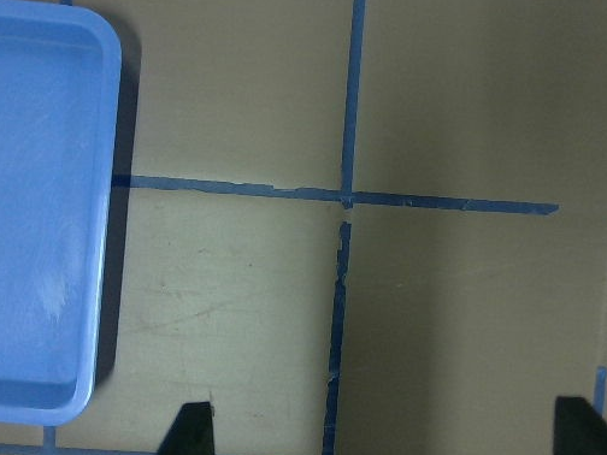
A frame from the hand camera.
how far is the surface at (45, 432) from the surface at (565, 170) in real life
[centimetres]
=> Best guess: 50.3cm.
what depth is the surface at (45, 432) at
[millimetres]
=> I'd say 498mm.
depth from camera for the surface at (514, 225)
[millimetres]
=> About 476mm.
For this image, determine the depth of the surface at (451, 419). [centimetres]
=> 49.5cm from the camera.
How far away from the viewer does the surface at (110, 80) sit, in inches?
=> Close to 17.2in.
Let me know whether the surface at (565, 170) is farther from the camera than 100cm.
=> Nope
